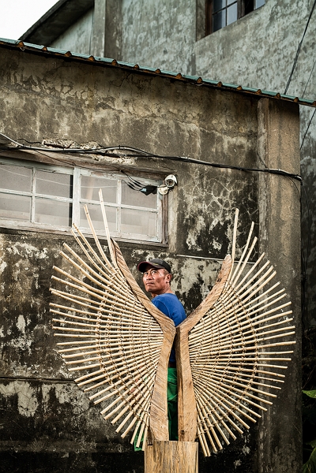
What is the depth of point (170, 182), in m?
8.312
